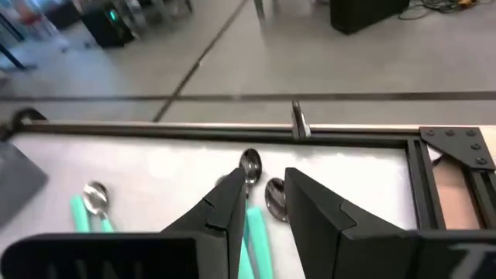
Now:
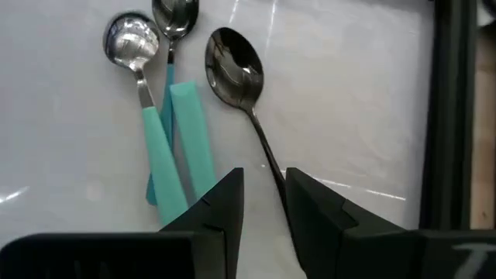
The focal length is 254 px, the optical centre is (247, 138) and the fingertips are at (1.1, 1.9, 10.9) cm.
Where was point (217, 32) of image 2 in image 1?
[270, 180]
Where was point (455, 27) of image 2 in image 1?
[413, 160]
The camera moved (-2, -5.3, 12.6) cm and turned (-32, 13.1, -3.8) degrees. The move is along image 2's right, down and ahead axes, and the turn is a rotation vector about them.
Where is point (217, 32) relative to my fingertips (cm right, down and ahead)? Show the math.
Match in image 1: (270, 180)
Lens distortion: small
Without the rotation = (270, 180) rotated by (32, -13.1, 3.8) degrees = (212, 31)
Shift in x = 212 - 217 = -5 px, too small to triangulate
Depth by eye ≈ 17.9 cm
Right of the camera = (x - centre x) × depth / focal length = (217 - 247) × 17.9 / 254 = -2.1 cm
Down from the camera = (y - centre y) × depth / focal length = (32 - 138) × 17.9 / 254 = -7.5 cm
Offset = (right, down, depth) - fingertips = (-2.1, -7.5, 17.9) - (1.1, 1.9, 10.9) = (-3.2, -9.4, 7.0) cm
Would closing now pinch that exact spot? no
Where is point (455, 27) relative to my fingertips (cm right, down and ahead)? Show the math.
Match in image 1: (413, 160)
Lens distortion: small
Without the rotation = (413, 160) rotated by (32, -13.1, 3.8) degrees = (354, 24)
Shift in x = 354 - 455 = -101 px
Pixels from centre = 354 - 247 = 107 px
Depth = (focal length × move right - pixels from centre × move ahead) / shift = (254 × (-2) - 107 × 12.6) / (-101) = (-508 - 1348.2) / (-101) = -1856.2 / (-101) = 18.4 cm
Right of the camera ≈ 15.3 cm
Down from the camera ≈ -8.2 cm
Offset = (right, down, depth) - fingertips = (15.3, -8.2, 18.4) - (1.1, 1.9, 10.9) = (14.2, -10.1, 7.5) cm
Would closing now pinch that exact spot? no
